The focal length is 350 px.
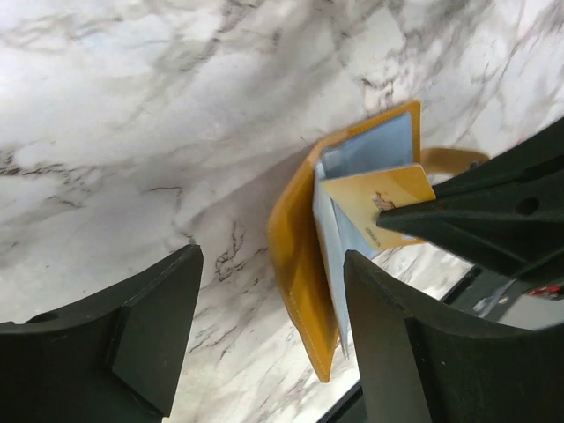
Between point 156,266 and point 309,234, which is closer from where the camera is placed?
point 156,266

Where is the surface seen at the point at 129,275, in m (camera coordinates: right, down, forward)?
(-0.073, 0.028, 0.162)

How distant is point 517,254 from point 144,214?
0.18m

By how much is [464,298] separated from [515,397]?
38.7cm

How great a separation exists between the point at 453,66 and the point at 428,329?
0.23 metres

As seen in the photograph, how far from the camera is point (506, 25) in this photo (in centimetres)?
25.0

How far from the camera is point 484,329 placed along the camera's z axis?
6.6cm

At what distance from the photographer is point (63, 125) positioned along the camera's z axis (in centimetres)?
12.8

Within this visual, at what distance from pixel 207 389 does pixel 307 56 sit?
20.2 cm

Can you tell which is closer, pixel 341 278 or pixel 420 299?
pixel 420 299

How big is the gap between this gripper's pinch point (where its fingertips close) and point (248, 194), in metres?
0.05

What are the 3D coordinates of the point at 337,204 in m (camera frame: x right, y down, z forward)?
(0.032, -0.006, 0.204)

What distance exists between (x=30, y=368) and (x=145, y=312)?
4.0 centimetres

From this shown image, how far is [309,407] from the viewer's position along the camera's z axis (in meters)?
0.29

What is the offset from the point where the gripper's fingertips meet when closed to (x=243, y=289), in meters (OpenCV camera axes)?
(-0.018, 0.025, 0.054)

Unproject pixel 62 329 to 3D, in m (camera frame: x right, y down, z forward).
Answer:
(-0.040, 0.021, 0.062)

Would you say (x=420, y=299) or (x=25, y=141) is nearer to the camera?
(x=420, y=299)

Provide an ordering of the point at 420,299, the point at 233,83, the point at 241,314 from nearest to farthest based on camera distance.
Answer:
the point at 420,299 → the point at 233,83 → the point at 241,314

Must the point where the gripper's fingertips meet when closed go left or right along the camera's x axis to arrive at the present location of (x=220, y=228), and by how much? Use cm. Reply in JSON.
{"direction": "left", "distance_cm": 2.7}

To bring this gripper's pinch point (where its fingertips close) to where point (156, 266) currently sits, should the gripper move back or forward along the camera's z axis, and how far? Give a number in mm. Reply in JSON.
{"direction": "back", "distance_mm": 32}

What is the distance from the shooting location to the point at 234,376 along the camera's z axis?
22.5cm

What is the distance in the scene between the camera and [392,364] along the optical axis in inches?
3.19

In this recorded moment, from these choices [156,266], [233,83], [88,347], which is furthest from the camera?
[233,83]

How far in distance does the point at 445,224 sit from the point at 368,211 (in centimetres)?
4.3

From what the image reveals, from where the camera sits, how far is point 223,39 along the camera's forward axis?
148mm

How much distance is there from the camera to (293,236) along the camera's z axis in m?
0.16

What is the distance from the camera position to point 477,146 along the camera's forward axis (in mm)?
285
